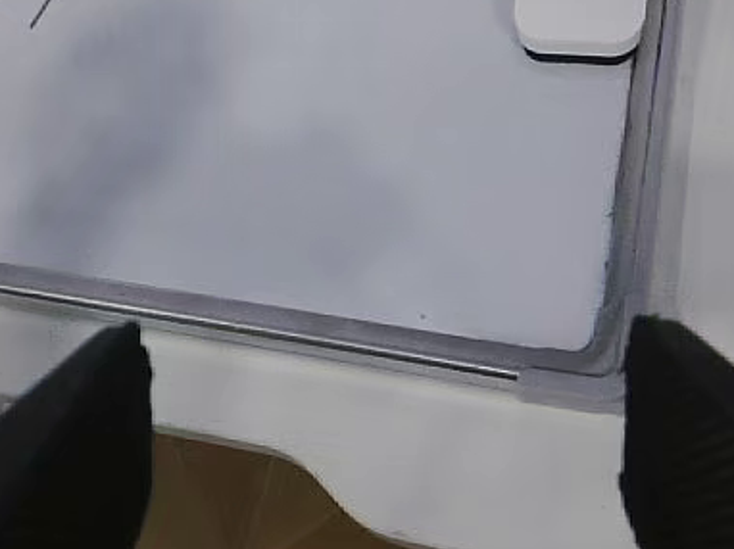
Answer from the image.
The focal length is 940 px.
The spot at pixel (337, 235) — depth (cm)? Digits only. 43.5
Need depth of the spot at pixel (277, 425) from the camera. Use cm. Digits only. 41.3
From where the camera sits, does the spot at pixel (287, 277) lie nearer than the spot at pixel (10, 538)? No.
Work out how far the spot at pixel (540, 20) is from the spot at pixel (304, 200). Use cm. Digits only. 14.1
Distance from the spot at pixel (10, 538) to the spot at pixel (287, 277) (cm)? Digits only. 34.8
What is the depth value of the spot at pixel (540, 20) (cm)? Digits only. 43.5
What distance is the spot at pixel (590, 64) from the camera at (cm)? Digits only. 44.7
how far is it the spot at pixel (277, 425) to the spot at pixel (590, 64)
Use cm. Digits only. 22.4
